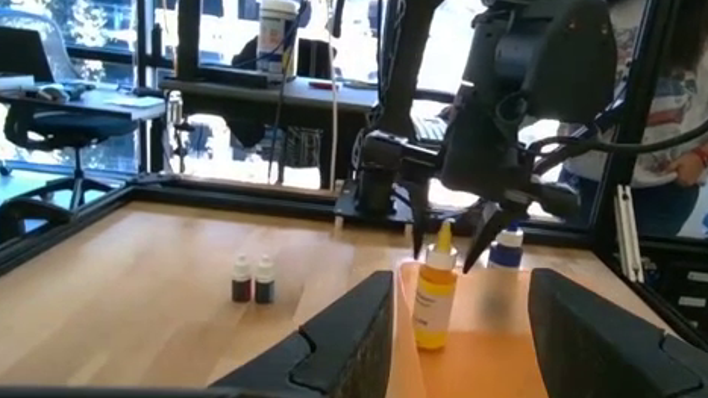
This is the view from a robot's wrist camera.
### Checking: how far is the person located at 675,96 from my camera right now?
1.138 m, roughly.

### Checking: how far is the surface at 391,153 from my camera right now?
0.419 m, roughly.

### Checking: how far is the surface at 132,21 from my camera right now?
3.413 m, roughly.

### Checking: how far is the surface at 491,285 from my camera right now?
0.516 m, roughly.

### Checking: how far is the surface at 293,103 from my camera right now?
1.064 m, roughly.

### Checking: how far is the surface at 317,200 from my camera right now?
0.798 m, roughly.

